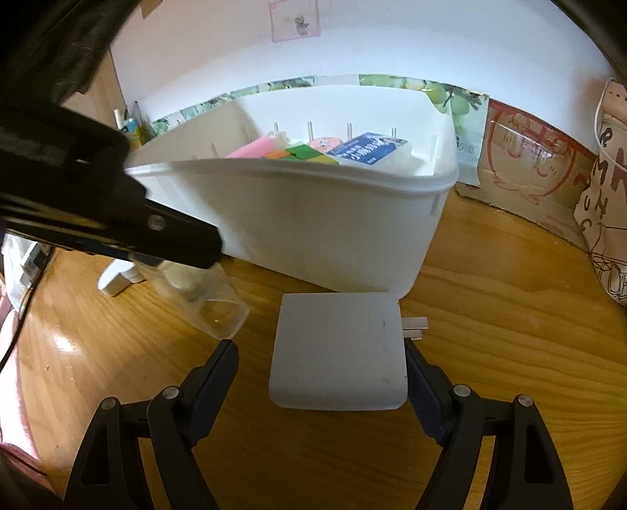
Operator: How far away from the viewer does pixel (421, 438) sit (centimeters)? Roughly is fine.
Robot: Pixel (421, 438) sits about 9 cm away.
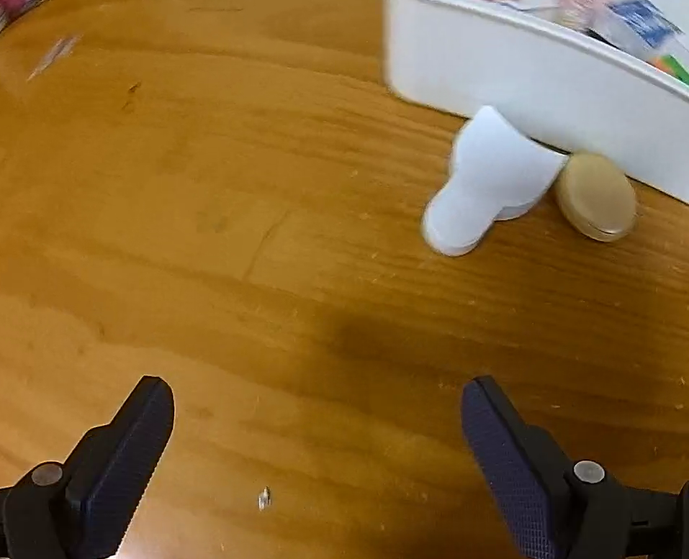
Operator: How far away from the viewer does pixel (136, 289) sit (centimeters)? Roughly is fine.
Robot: Pixel (136, 289) sits about 20 cm away.
